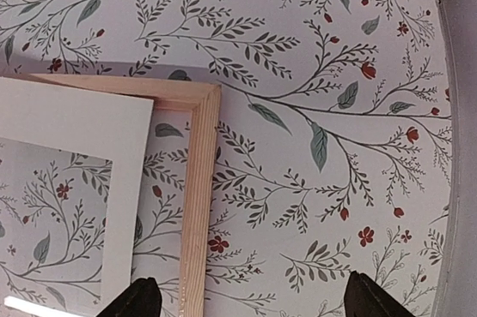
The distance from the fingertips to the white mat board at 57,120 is 0.216 meters.
